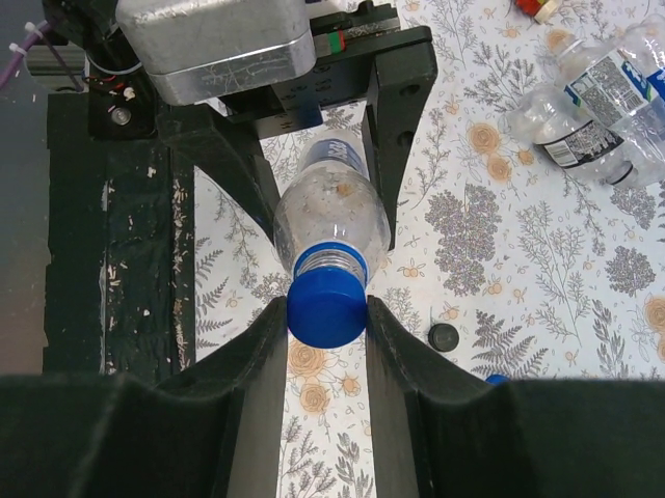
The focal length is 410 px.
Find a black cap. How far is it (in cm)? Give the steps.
Position in the image: (444, 337)
Opposite edges: (428, 337), (458, 337)
Size in pixels = 458 - 428 = 30 px
Physical size ≈ 3.2 cm
Distance = focal length · physical size / size in pixels = 410 · 3.2 / 30 = 43.7 cm
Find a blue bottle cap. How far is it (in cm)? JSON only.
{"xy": [326, 304], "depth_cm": 14.2}
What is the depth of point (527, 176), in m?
0.48
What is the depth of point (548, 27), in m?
0.53
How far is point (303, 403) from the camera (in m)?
0.41
